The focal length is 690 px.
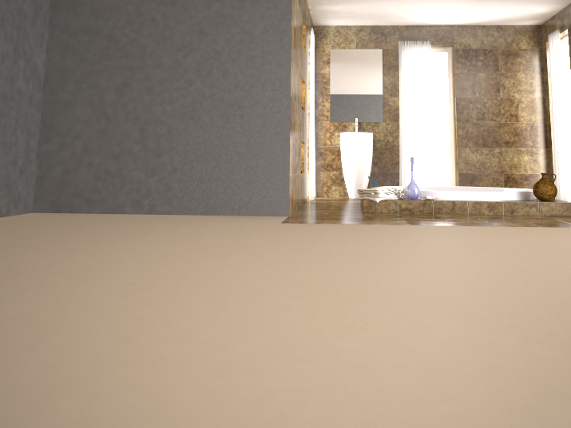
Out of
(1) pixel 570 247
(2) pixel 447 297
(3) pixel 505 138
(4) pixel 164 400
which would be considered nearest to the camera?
(4) pixel 164 400

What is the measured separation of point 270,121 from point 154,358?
4659 millimetres

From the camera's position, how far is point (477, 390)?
61.0 inches

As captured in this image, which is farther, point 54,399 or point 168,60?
point 168,60

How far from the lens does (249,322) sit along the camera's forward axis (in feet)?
7.09

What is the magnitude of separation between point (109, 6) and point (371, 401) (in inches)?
224

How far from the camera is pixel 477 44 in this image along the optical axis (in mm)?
9751

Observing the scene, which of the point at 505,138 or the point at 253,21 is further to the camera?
the point at 505,138

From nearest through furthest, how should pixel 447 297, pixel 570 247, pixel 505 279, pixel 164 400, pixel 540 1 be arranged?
pixel 164 400, pixel 447 297, pixel 505 279, pixel 570 247, pixel 540 1

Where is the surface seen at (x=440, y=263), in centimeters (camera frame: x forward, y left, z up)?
(343, -73, -22)

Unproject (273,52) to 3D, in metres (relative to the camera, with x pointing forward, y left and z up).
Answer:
(6.24, 0.12, 1.46)

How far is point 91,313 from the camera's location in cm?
227

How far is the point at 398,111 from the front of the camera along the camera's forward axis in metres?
9.93

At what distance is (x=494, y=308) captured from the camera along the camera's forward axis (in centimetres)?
237

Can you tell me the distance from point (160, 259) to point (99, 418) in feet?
6.92

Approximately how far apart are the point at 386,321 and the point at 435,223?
3.58 m

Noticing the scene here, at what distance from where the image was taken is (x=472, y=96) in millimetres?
9815

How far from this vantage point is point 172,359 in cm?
177

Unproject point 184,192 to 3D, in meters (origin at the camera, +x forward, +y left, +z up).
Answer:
(6.40, 0.90, 0.20)

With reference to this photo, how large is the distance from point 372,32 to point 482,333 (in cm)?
841

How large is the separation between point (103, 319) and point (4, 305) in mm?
410

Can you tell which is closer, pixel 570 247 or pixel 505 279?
pixel 505 279

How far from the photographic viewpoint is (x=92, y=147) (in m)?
6.45
